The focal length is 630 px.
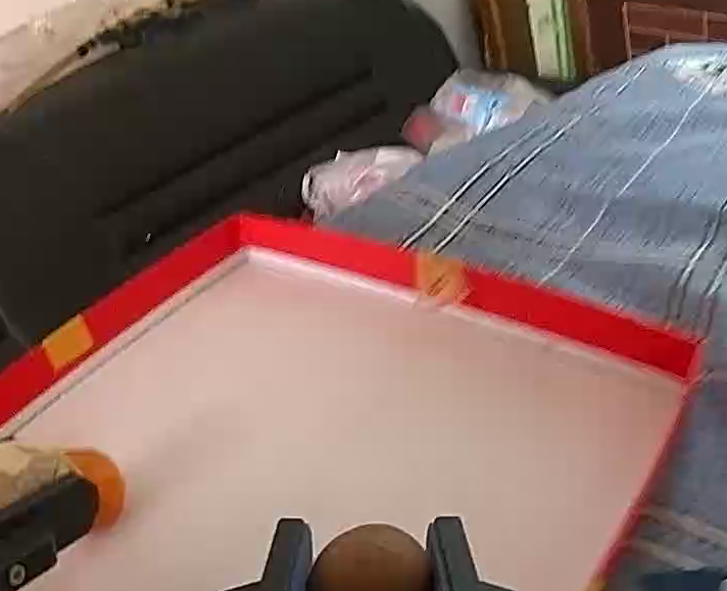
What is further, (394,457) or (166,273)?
(166,273)

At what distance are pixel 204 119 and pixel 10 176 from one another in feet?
1.053

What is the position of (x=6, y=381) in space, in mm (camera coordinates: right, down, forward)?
(-165, 35, 255)

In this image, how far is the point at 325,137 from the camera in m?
1.073

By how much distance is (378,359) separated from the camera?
0.257 metres

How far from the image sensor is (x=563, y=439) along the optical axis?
0.672ft

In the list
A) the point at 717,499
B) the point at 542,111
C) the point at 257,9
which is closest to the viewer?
the point at 717,499

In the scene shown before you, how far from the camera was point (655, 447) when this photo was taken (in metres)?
0.194

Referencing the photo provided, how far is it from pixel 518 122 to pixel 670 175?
0.140 meters

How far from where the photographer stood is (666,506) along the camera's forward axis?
17.6cm

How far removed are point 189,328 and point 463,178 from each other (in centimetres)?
19.4

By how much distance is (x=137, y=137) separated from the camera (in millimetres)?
909

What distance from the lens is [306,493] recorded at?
0.203m

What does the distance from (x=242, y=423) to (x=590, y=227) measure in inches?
8.28

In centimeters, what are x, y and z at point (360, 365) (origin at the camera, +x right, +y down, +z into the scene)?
(-0.1, 2.9, 25.7)

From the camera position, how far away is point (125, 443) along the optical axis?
0.238 metres

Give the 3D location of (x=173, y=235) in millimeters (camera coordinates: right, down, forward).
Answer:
(-286, -96, 920)

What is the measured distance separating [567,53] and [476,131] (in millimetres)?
627

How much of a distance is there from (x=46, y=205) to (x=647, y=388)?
0.848 meters

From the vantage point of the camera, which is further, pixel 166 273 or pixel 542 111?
pixel 542 111

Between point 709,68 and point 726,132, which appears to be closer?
point 726,132

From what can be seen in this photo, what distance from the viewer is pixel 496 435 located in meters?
0.212

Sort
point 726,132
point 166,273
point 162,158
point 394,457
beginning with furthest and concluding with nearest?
point 162,158, point 726,132, point 166,273, point 394,457
